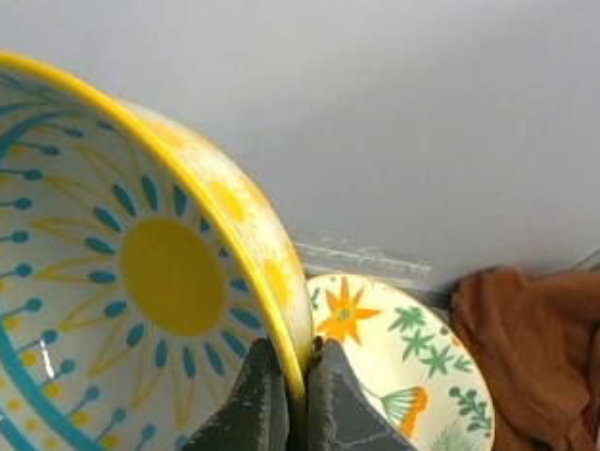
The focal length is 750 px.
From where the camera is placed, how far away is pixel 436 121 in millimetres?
485

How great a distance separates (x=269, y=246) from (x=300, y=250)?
1.373 ft

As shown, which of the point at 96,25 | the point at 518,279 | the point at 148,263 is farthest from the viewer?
the point at 518,279

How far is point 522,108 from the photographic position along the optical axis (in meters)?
0.503

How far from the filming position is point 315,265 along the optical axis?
567 mm

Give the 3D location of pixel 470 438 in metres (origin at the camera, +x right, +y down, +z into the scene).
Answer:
(0.084, 0.105, 0.361)

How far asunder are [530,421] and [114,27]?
452 mm

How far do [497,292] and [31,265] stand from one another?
541 mm

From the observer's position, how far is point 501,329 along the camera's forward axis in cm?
64.8

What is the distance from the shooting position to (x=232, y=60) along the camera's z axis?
0.391m

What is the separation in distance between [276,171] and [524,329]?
0.321 meters

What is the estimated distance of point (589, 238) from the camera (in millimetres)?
719

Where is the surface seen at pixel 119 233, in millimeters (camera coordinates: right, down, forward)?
(-45, 2, 187)

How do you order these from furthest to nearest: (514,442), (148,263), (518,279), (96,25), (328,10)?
(518,279) > (514,442) > (328,10) > (96,25) > (148,263)

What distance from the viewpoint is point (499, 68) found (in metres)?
0.462

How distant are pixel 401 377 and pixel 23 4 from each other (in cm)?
26.2

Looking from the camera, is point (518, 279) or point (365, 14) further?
point (518, 279)

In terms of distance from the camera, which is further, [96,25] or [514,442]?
[514,442]

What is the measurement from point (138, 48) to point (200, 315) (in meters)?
0.218

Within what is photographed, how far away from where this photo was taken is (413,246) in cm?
61.4

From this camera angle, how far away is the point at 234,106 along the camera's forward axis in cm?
41.7

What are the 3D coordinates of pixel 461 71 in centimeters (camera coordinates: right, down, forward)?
(9.7, -9.1, 45.4)

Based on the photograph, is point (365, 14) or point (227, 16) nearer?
point (227, 16)
